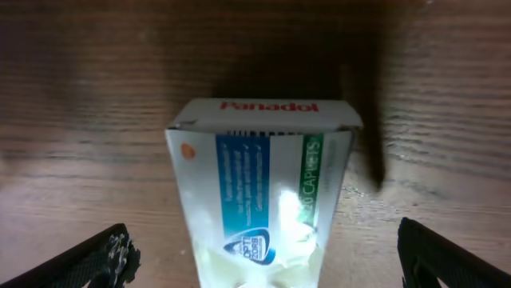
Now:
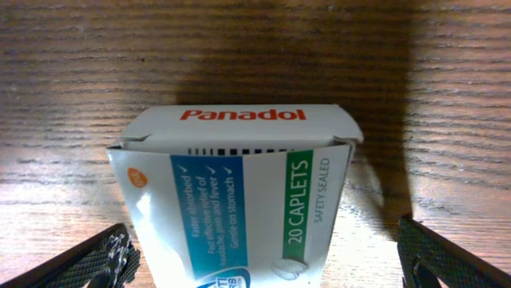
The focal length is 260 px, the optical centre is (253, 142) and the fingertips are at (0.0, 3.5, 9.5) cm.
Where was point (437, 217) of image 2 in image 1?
[430, 201]
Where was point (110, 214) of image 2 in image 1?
[149, 189]
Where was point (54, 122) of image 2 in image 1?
[112, 110]
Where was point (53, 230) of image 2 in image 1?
[100, 201]
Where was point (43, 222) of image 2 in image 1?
[93, 194]
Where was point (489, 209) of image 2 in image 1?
[474, 195]
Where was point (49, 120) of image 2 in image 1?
[108, 108]
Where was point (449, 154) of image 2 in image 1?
[439, 145]
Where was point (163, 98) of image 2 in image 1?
[201, 92]
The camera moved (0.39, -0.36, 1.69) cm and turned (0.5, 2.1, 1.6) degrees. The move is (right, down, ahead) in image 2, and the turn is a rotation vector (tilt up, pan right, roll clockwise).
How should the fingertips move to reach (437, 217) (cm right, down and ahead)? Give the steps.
In image 1: (430, 201)
Lens distortion: small
Without the rotation = (430, 201) rotated by (-0.5, -2.1, -1.6) degrees = (418, 197)
Shift in y = 197 - 217 = -20 px
Pixels from centre = 197 - 142 = 55 px
Depth = (focal length · move down - pixels from centre · move ahead) / shift = (260 · (-0.36) - 55 · 1.69) / (-20) = (-93.6 - 92.95) / (-20) = -186.55 / (-20) = 9.3 cm
Right of the camera = (x - centre x) · depth / focal length = (437 - 253) · 9.3 / 260 = 6.6 cm
Down from the camera = (y - centre y) · depth / focal length = (217 - 142) · 9.3 / 260 = 2.7 cm
Offset = (right, down, depth) - fingertips = (6.6, 2.7, 9.3) - (0.0, 3.5, 9.5) = (6.6, -0.8, -0.2) cm
Between the fingers? no
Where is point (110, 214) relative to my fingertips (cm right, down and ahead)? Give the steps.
In image 1: (149, 189)
Lens distortion: small
Without the rotation = (149, 189) rotated by (-0.5, -2.1, -1.6) degrees = (139, 195)
Shift in x = 139 - 110 = 29 px
Pixels from centre = 139 - 253 = -114 px
Depth = (focal length · move right - pixels from centre · move ahead) / shift = (260 · 0.39 - (-114) · 1.69) / 29 = (101.4 - (-192.66)) / 29 = 294.06 / 29 = 10.1 cm
Right of the camera = (x - centre x) · depth / focal length = (110 - 253) · 10.1 / 260 = -5.6 cm
Down from the camera = (y - centre y) · depth / focal length = (214 - 142) · 10.1 / 260 = 2.8 cm
Offset = (right, down, depth) - fingertips = (-5.6, 2.8, 10.1) - (0.0, 3.5, 9.5) = (-5.6, -0.7, 0.6) cm
Between the fingers? no
